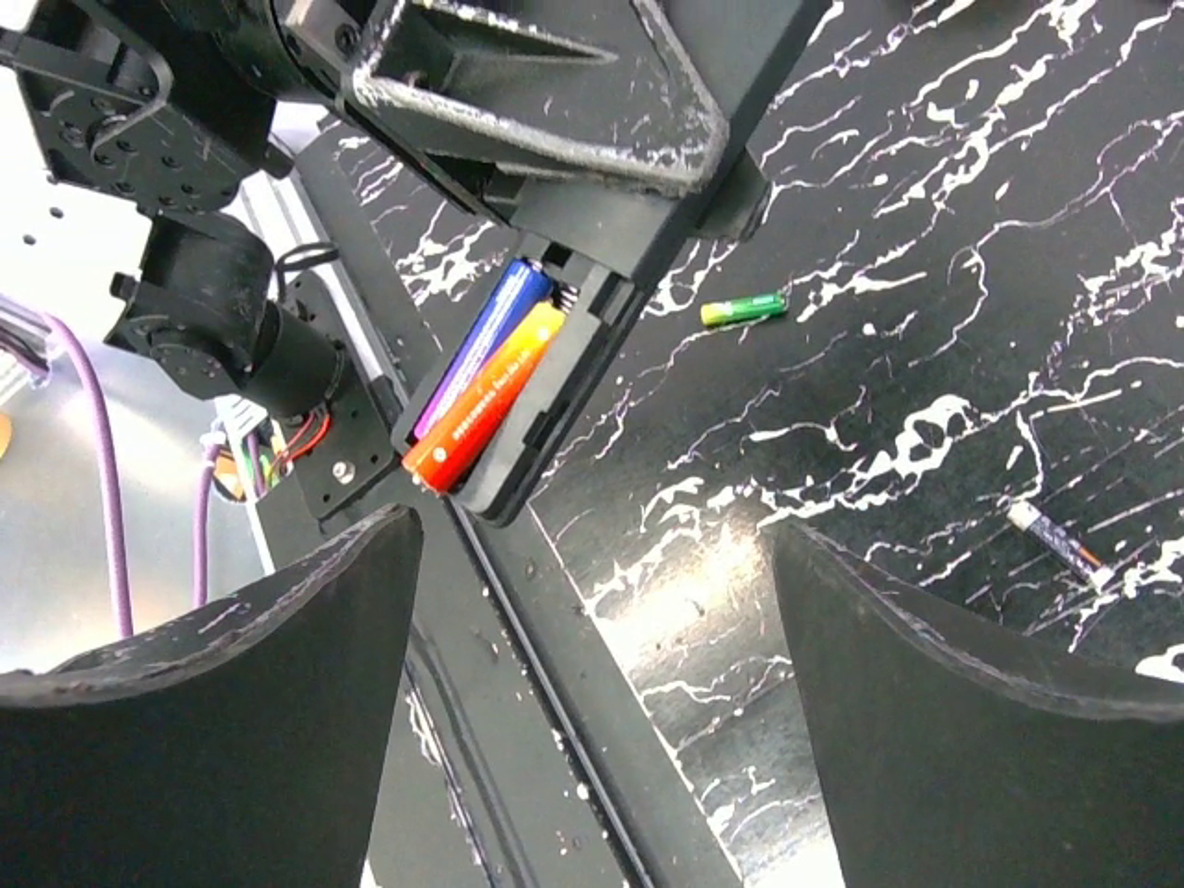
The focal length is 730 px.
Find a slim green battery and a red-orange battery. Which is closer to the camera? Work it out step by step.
Slim green battery: pixel (753, 306), depth ≈ 37.8 cm
Red-orange battery: pixel (463, 433), depth ≈ 14.1 cm
Comparison: 14.1 < 37.8
Closer: red-orange battery
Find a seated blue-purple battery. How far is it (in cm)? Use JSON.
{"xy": [524, 285], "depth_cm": 14.7}
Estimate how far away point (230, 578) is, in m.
0.471
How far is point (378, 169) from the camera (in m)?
0.565
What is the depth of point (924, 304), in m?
0.352
